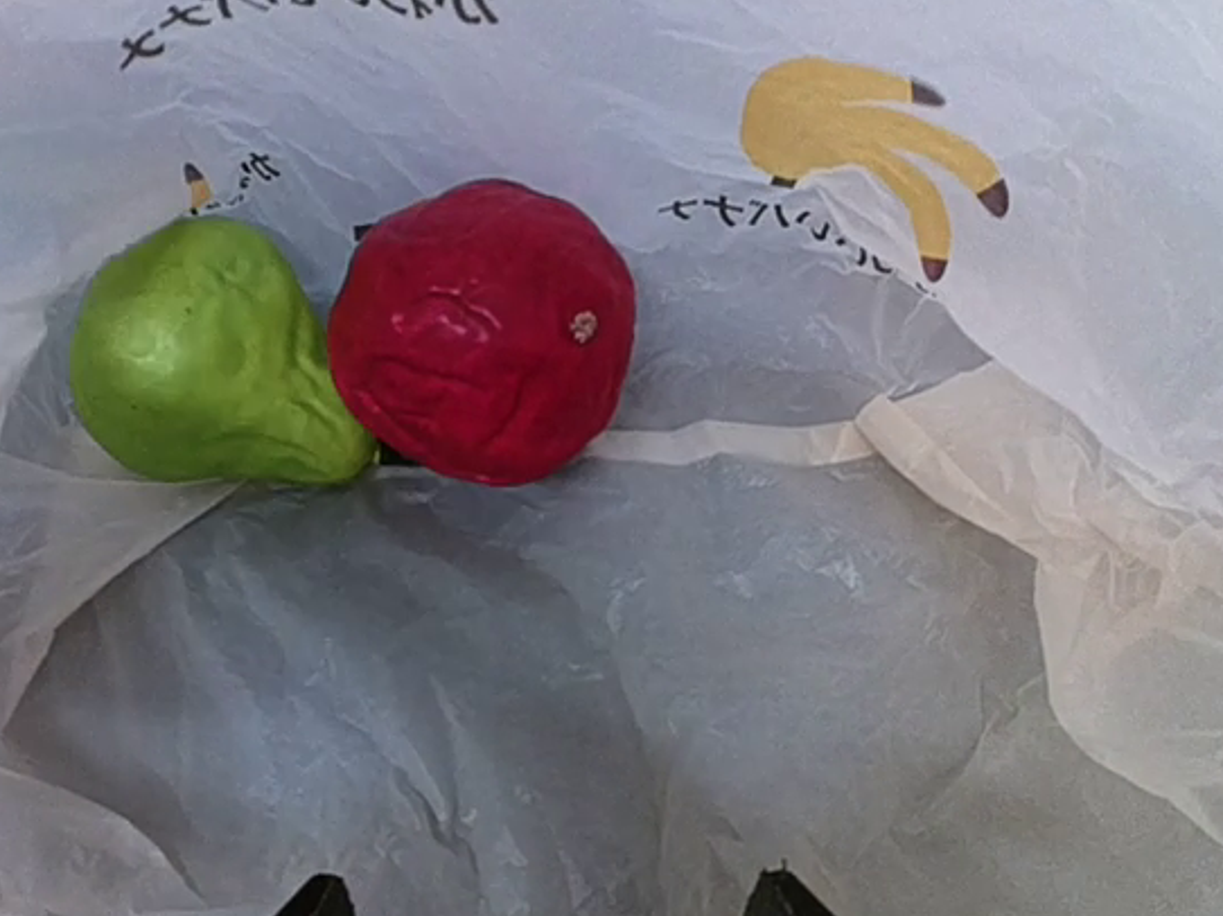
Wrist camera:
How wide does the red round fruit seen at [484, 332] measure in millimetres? 68 mm
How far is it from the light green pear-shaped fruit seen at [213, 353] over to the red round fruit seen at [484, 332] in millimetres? 66 mm
